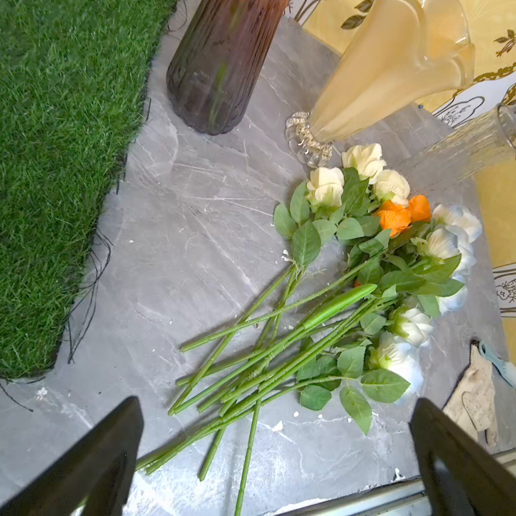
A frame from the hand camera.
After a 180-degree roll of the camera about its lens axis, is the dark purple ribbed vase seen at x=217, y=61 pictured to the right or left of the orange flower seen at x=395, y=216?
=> right
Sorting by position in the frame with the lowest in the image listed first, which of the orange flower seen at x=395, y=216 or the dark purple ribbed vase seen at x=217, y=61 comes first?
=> the orange flower
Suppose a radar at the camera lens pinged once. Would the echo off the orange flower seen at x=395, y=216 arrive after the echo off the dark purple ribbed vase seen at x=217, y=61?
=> yes
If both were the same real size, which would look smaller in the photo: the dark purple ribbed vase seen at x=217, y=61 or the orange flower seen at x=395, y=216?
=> the orange flower
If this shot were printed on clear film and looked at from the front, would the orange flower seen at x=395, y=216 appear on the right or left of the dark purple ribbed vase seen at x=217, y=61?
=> right
